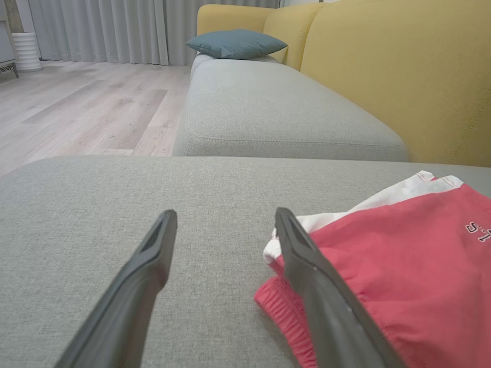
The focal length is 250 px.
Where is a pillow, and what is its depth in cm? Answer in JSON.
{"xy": [237, 44], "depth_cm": 144.9}
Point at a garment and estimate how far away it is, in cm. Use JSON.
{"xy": [448, 223], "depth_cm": 22.2}
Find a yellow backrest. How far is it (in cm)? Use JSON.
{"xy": [439, 63], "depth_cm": 55.1}
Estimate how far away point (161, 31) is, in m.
3.102
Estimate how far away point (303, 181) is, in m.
0.319
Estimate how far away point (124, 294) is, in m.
0.065
